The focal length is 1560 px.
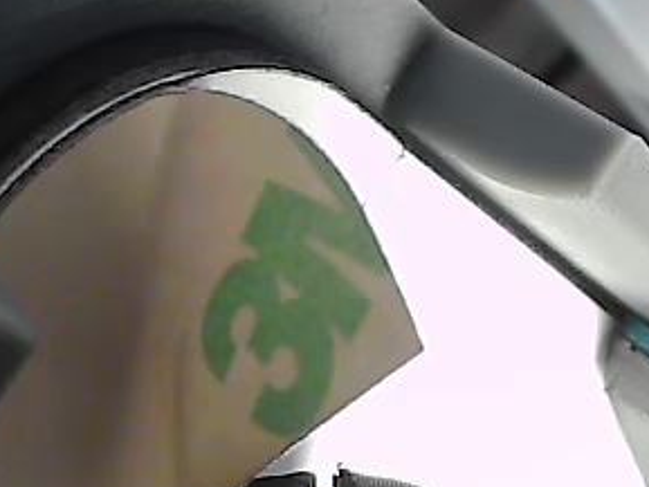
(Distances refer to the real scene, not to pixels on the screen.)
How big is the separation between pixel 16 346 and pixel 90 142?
0.020 meters

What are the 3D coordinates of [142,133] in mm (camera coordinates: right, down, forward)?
(-12, -7, 103)

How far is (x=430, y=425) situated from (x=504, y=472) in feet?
0.057

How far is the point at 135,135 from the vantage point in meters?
0.103

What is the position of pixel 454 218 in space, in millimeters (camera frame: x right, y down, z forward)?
(11, -2, 133)

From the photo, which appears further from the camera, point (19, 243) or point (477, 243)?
point (477, 243)

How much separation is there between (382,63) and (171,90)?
2.8 cm

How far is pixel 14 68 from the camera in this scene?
0.103 m

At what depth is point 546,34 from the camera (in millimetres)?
327

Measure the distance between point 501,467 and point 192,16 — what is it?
6.8 centimetres

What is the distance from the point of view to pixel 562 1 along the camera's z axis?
313 millimetres

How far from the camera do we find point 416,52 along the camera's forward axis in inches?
5.06

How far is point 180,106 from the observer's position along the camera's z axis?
104mm

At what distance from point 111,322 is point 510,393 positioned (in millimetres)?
56

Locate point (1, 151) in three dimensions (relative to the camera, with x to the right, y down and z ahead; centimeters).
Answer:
(-2.2, -0.6, 10.1)

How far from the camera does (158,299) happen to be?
113 mm

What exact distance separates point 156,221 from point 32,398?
0.051 feet

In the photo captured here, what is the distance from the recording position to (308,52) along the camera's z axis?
0.397 feet

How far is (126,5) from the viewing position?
10.7 cm
